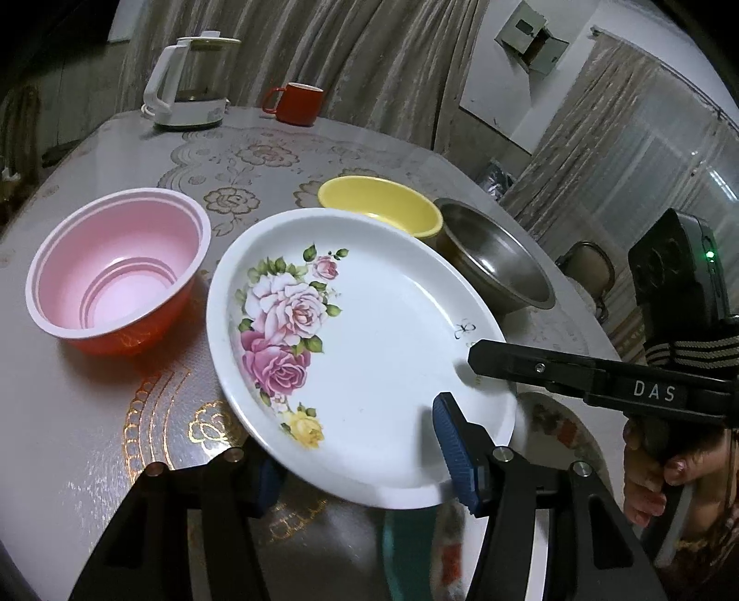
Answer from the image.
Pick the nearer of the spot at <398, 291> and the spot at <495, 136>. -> The spot at <398, 291>
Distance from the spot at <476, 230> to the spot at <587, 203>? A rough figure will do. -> 2360 mm
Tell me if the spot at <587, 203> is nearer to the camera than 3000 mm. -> Yep
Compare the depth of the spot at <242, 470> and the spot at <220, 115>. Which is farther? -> The spot at <220, 115>
